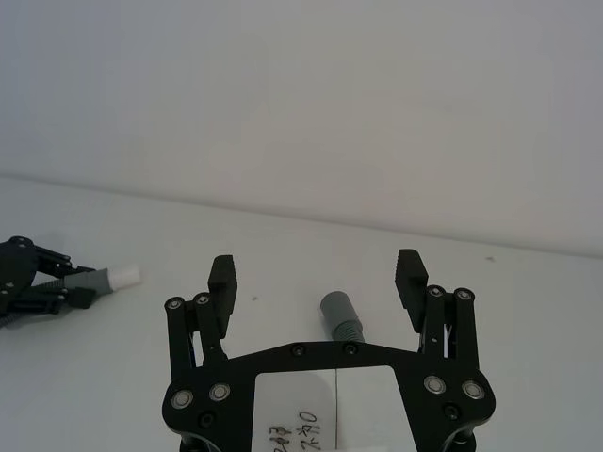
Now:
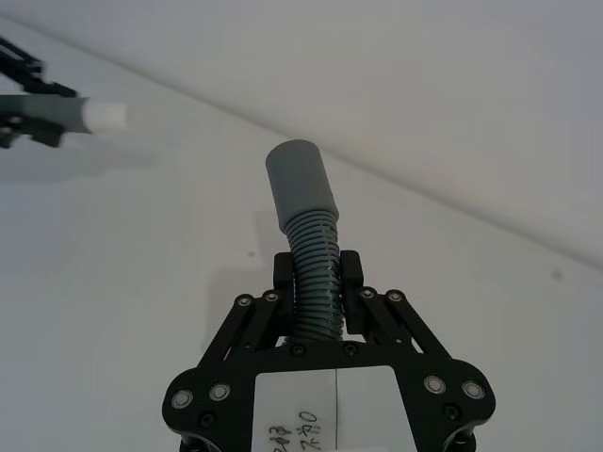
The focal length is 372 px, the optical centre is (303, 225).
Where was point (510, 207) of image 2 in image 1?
[432, 224]
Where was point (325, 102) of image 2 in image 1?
[276, 180]
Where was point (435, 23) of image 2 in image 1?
[341, 110]
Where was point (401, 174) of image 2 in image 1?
[347, 221]
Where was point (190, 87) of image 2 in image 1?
[163, 192]
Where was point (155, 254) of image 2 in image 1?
hidden
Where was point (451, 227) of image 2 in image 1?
[396, 249]
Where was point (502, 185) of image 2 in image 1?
[421, 209]
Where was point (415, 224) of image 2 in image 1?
[368, 253]
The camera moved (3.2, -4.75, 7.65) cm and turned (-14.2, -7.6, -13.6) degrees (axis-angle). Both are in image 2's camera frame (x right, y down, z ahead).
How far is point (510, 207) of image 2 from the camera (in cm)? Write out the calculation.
Match in image 1: (432, 224)
Lens distortion: small
Without the rotation = (432, 224) rotated by (14.2, 7.6, 13.6) degrees = (501, 167)
Disparity in y = 167 − 207 = -40 px
Pixels from centre = 167 − 225 = -58 px
Depth = (focal length × move down − pixels from centre × move ahead) / disparity = (372 × (-4.75) − (-58) × 7.65) / (-40) = (-1767 − (-443.7)) / (-40) = -1323.3 / (-40) = 33.1 cm
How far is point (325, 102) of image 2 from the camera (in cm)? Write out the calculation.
Match in image 1: (276, 180)
Lens distortion: small
Without the rotation = (276, 180) rotated by (14.2, 7.6, 13.6) degrees = (349, 83)
Disparity in x = 349 − 325 = 24 px
Pixels from centre = 349 − 303 = 46 px
Depth = (focal length × move right − pixels from centre × move ahead) / disparity = (372 × 3.2 − 46 × 7.65) / 24 = (1190.4 − 351.9) / 24 = 838.5 / 24 = 34.9 cm
